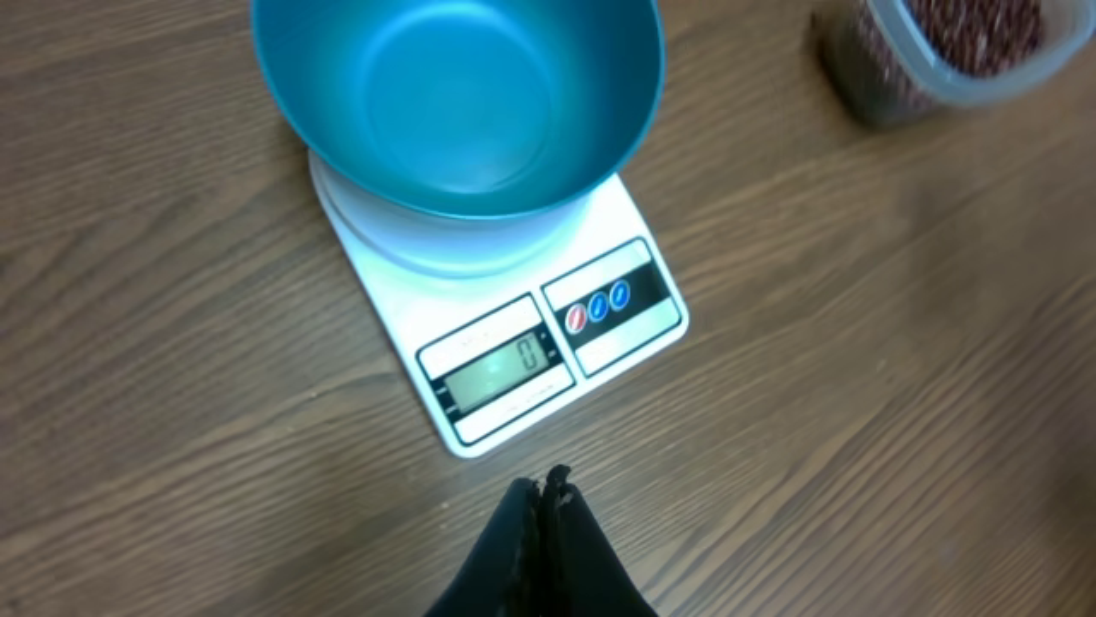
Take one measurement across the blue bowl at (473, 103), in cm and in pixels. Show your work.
Physical size ≈ 14.8 cm
Edges: (281, 108), (655, 108)
Size in the image = 655 - 281 = 374 px
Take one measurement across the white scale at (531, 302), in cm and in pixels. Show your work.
Physical size ≈ 14.9 cm
Edges: (379, 313), (623, 189)
Size in the image = sqrt((623 - 379)^2 + (313 - 189)^2) = 274 px
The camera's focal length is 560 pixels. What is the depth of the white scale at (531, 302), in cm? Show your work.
Distance from the camera = focal length * physical size / size in the image = 560 * 14.9 / 274 = 30.5 cm
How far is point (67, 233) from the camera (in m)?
0.269
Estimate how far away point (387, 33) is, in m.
0.273
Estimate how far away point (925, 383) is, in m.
0.363
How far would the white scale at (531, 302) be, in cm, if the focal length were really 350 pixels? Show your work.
Distance from the camera = focal length * physical size / size in the image = 350 * 14.9 / 274 = 19.0 cm
